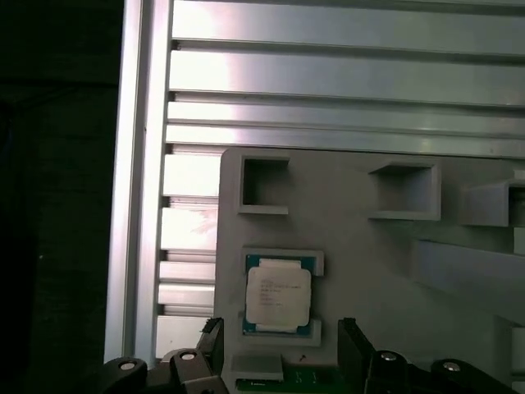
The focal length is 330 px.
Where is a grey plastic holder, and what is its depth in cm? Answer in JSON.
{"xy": [489, 204], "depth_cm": 20.9}
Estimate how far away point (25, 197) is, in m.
1.07
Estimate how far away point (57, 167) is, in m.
1.08
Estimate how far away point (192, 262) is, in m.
0.24
